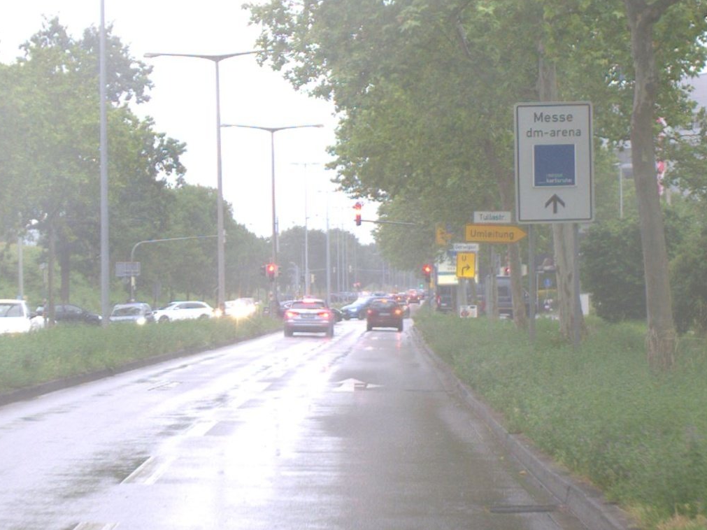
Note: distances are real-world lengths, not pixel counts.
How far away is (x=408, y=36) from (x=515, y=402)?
1928 cm

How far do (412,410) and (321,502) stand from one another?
11338 mm

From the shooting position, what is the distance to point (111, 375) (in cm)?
3874

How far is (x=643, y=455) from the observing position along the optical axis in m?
14.9

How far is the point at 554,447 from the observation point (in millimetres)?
19601

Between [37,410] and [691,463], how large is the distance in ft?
49.2

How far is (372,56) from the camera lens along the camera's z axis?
3910 centimetres

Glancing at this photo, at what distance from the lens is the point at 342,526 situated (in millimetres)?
14603

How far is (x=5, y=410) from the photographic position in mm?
27326

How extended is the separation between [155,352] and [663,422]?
32.2m

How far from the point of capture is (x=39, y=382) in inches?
1279

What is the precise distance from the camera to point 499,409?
27568 mm

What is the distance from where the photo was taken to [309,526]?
575 inches

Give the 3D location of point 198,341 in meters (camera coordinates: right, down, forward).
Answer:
(-3.70, 1.82, 57.04)

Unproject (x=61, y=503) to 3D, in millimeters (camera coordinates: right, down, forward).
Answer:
(-1976, 1603, 16118)

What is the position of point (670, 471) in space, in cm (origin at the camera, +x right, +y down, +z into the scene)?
(174, 113, 1323)
